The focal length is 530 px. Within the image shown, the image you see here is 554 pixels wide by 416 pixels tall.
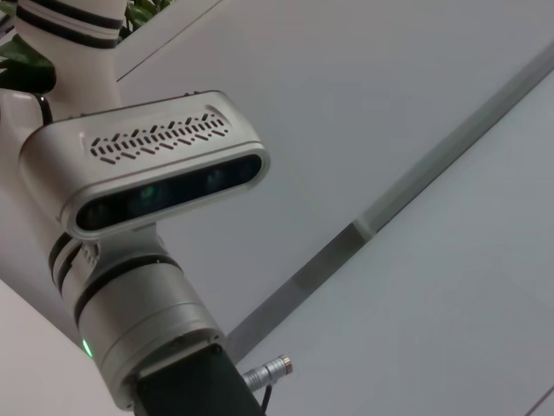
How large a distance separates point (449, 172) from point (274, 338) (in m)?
0.38

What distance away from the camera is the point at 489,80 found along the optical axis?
845 mm

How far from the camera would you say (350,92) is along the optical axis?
2.388 ft

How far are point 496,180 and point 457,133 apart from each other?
0.11 m

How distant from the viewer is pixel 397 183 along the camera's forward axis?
0.83 metres

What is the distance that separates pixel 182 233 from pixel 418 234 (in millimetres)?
347

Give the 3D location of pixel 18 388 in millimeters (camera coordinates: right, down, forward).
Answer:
(-213, 149, 448)

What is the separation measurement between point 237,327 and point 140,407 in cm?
62.3

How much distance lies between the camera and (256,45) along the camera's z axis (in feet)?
2.14

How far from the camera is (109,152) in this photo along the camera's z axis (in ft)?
0.54

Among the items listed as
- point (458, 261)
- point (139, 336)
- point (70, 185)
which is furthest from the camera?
point (458, 261)

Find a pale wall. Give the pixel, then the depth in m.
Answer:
(348, 111), 0.737 m

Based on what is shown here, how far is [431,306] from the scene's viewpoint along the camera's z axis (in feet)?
2.20

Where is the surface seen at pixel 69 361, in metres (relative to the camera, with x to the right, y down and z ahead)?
(-0.226, 0.167, 0.588)

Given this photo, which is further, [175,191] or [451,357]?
[451,357]

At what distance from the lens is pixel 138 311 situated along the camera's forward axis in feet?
0.64

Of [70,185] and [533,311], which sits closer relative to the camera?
[70,185]

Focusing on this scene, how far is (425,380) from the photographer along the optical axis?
59.4cm
